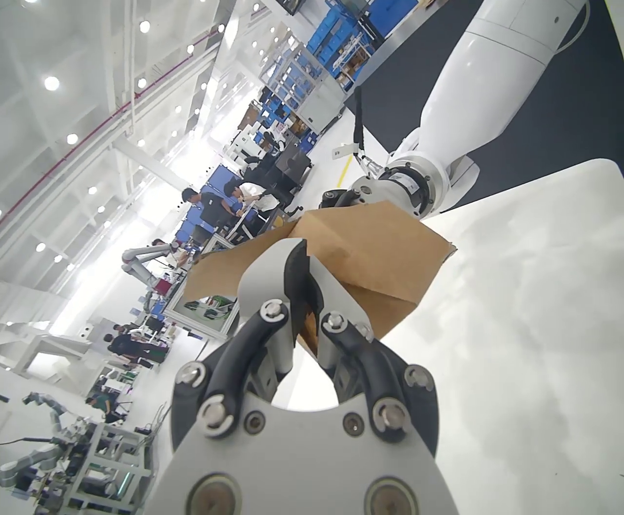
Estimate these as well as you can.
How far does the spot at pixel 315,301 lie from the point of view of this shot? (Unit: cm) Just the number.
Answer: 10.7
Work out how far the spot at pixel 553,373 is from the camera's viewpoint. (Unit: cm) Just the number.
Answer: 23.5
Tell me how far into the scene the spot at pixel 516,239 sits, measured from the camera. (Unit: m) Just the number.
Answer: 0.345
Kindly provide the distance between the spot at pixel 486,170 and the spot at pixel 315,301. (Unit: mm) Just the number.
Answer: 563
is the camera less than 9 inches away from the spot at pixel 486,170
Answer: No
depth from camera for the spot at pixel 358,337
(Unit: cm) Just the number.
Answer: 7.9
